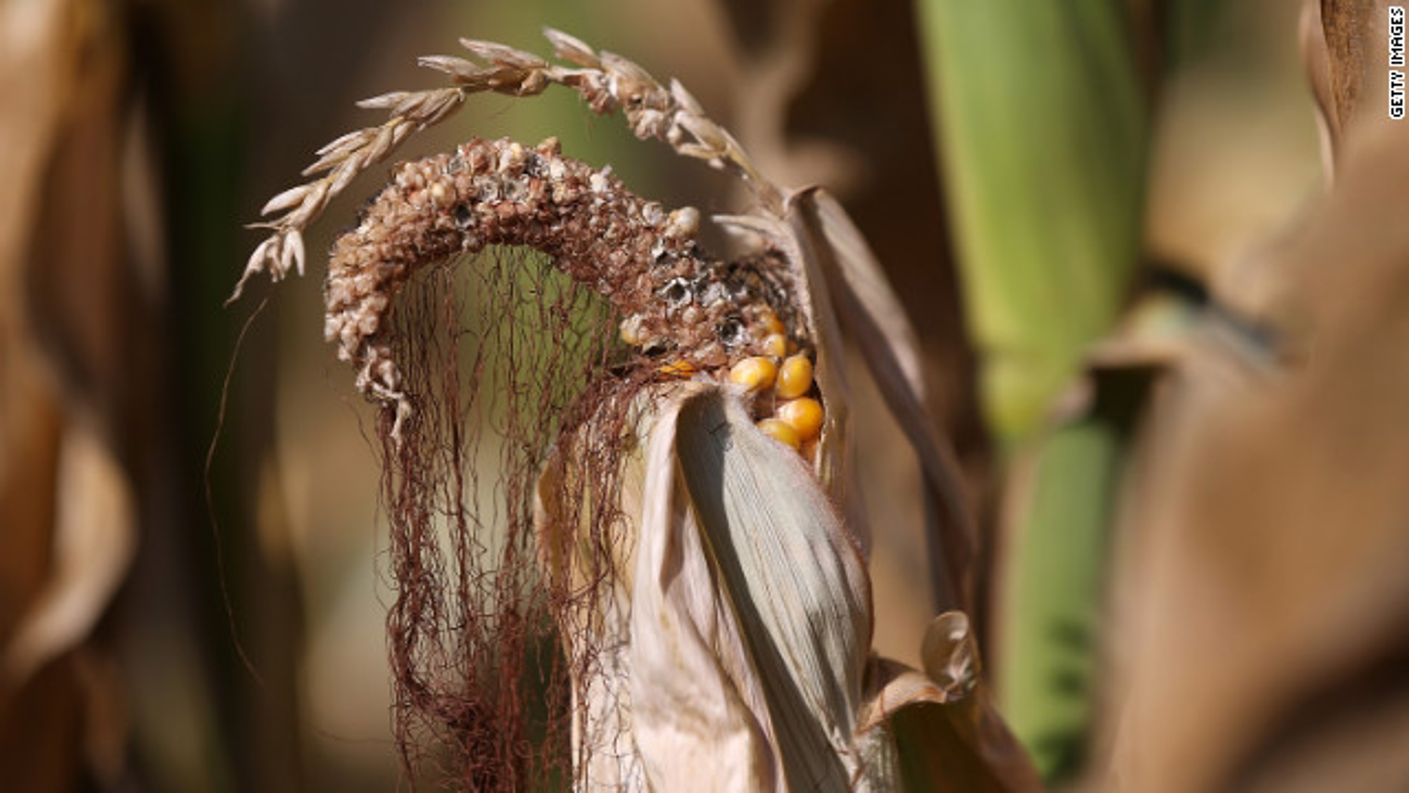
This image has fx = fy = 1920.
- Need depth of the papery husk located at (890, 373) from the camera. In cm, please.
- Roughly 37.1 centimeters.
